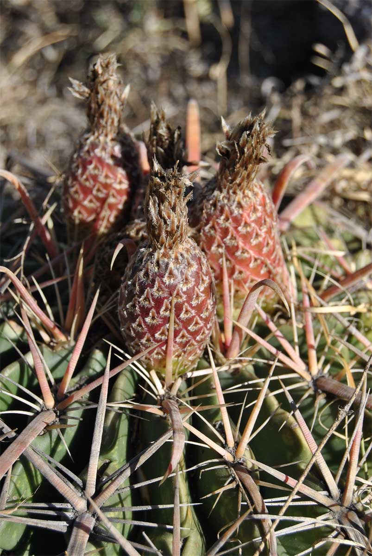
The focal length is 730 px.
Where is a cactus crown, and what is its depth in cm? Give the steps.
Location: (167, 206)
Edge pixels: (154, 156), (167, 248)
Span in the image = sqrt((167 - 154)**2 + (248 - 156)**2) = 93 px
Actual span ~ 2.1 cm
Distance = focal length * actual span / span in the image = 730 * 2.1 / 93 = 16.5 cm
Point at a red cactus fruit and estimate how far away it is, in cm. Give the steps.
Location: (167, 281)
Edge pixels: (164, 370), (166, 170)
Span in the image = sqrt((166 - 164)**2 + (370 - 170)**2) = 200 px
Actual span ~ 4.9 cm
Distance = focal length * actual span / span in the image = 730 * 4.9 / 200 = 17.9 cm
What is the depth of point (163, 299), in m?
0.177
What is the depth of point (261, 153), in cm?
18.3
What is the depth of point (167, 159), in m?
0.200
